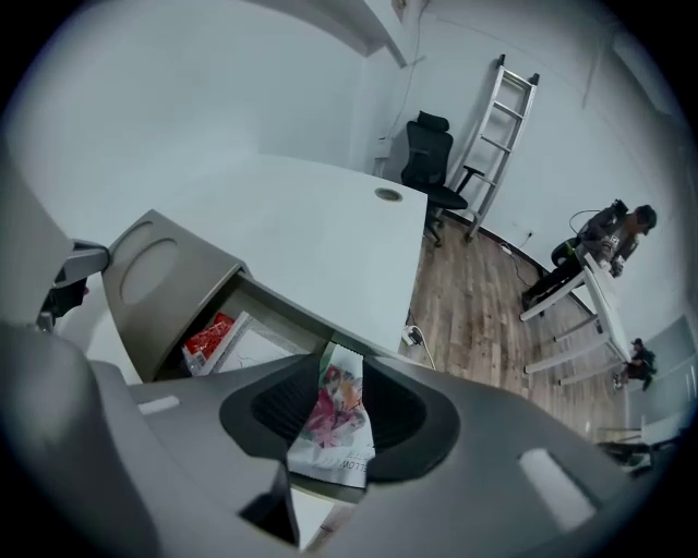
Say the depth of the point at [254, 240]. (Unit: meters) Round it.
It's 0.23 m away.
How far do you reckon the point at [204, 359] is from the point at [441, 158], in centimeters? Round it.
203 cm
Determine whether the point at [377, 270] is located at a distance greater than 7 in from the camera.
yes
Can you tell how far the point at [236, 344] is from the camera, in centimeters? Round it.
About 12 cm from the camera.
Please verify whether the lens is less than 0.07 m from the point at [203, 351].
no
